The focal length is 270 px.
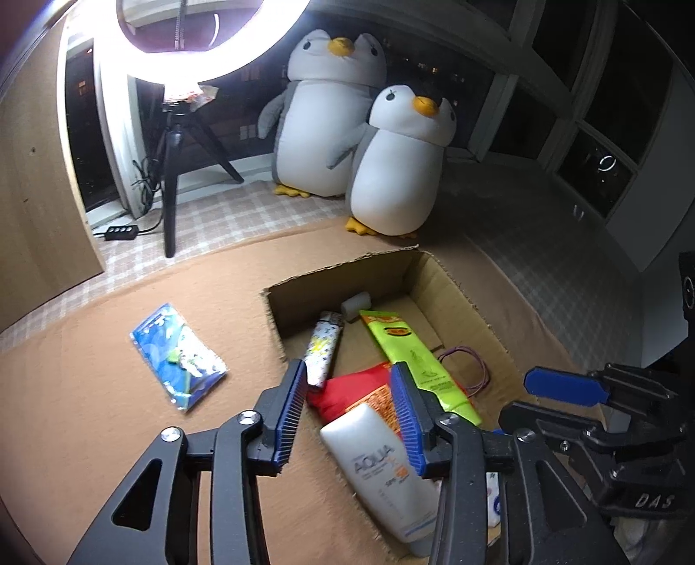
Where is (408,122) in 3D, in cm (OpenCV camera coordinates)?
(6.5, -19.0, 24.4)

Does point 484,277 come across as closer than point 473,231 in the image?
Yes

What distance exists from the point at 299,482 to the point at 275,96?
1.669ft

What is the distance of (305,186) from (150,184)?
0.243 m

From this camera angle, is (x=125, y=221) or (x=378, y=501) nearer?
(x=378, y=501)

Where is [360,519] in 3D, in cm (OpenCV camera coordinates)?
(0.9, 18.3, 16.3)

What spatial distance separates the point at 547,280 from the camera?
0.403m

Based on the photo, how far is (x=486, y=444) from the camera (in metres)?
0.067

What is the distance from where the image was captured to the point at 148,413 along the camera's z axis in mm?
178

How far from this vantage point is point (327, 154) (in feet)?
1.083

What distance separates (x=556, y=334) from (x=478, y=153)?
2.117 feet

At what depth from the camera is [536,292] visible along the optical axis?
373 millimetres

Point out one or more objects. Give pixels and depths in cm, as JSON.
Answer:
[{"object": "white AQUA tube", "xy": [377, 461], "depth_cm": 14.3}, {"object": "green tube", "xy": [413, 351], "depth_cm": 21.9}, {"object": "red pouch", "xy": [351, 391], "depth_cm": 19.2}, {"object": "black tripod", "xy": [173, 173], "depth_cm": 25.3}, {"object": "open cardboard box", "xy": [343, 296], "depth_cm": 26.4}, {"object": "blue packet", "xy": [178, 357], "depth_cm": 21.2}]

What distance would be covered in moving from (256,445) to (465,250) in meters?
0.402

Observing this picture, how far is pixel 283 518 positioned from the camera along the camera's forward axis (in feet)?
0.507

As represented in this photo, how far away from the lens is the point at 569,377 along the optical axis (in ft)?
0.379

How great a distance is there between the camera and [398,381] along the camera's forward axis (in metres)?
0.106

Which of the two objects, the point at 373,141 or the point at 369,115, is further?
the point at 369,115
